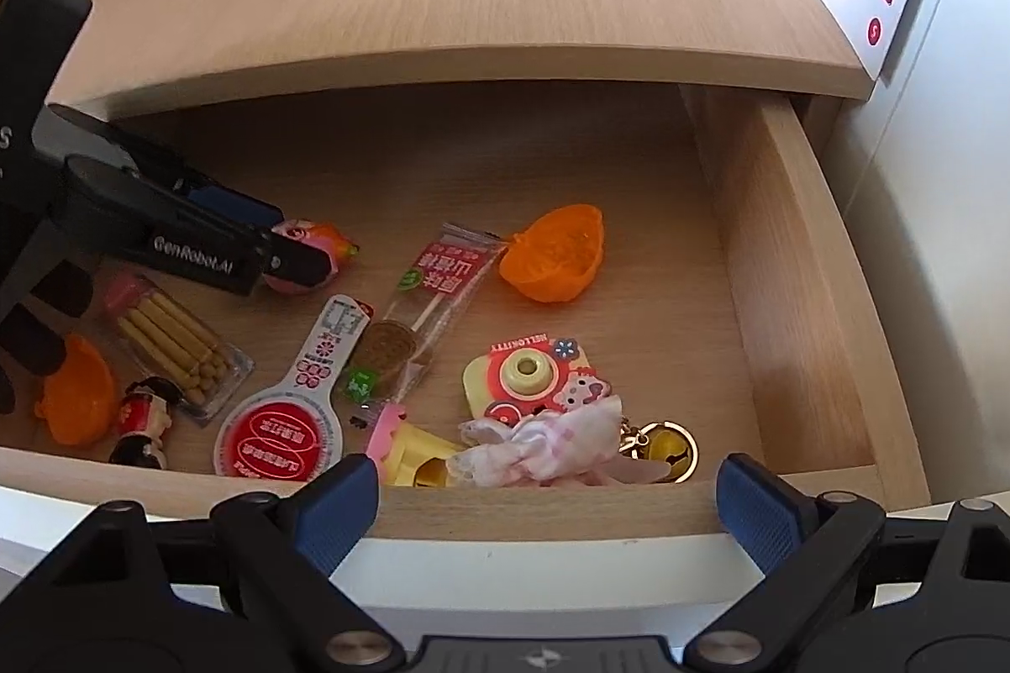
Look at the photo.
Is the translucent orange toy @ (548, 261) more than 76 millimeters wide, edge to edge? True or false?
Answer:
false
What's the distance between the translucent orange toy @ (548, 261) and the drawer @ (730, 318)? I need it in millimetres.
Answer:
91
